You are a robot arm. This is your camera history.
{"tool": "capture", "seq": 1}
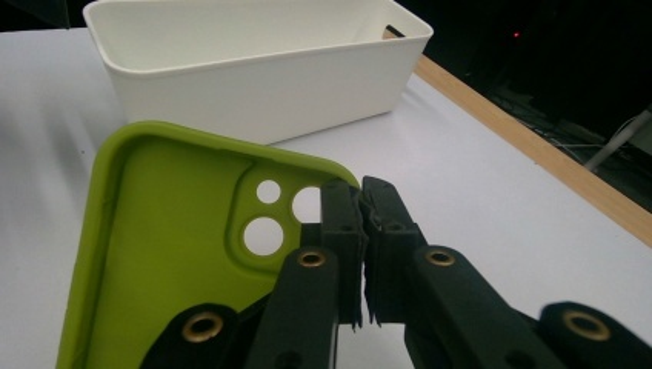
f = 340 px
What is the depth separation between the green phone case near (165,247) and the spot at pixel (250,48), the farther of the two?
0.236 m.
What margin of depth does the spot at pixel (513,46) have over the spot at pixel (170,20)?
1.119 m.
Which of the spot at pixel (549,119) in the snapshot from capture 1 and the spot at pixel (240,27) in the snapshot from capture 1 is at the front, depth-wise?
The spot at pixel (240,27) in the snapshot from capture 1.
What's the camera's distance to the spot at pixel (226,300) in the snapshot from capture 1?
0.097 m.
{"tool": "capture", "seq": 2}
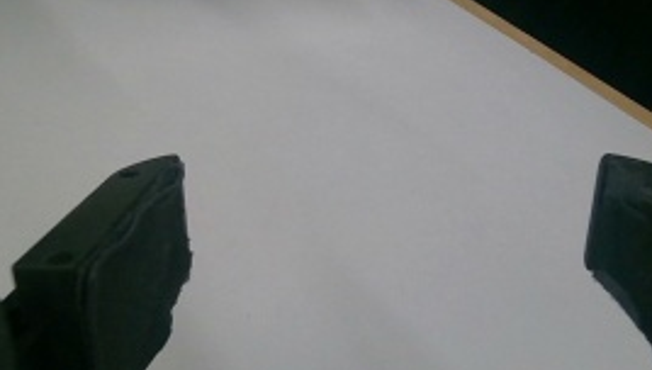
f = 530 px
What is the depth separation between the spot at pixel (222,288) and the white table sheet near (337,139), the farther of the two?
0.084 m.
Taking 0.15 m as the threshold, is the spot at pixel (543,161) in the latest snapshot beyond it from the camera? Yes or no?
Yes.
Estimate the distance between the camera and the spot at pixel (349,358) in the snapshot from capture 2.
0.185 m.
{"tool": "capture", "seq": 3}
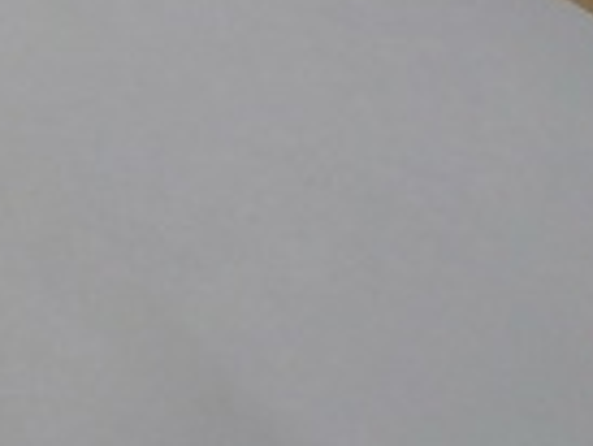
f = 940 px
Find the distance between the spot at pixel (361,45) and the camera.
0.348 m.
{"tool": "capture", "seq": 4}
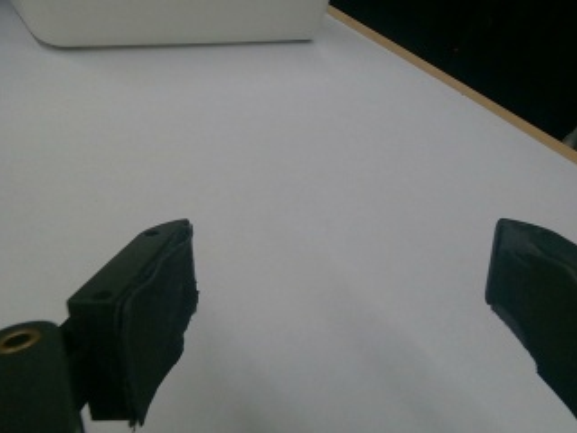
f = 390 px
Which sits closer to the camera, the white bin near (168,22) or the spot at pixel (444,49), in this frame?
The white bin near (168,22).
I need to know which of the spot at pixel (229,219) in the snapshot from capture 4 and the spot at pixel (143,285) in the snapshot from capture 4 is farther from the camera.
The spot at pixel (229,219) in the snapshot from capture 4.
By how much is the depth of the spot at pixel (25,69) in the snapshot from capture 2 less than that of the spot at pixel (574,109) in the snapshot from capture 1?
1.499 m.
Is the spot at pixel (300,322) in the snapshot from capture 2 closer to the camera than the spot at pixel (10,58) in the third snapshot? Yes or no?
Yes.
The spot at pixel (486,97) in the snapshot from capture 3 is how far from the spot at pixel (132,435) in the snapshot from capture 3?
0.208 m.
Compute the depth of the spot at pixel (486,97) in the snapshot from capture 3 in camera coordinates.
0.350 m.
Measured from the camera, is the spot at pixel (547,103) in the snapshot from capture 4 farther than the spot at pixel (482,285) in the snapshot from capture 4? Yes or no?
Yes.
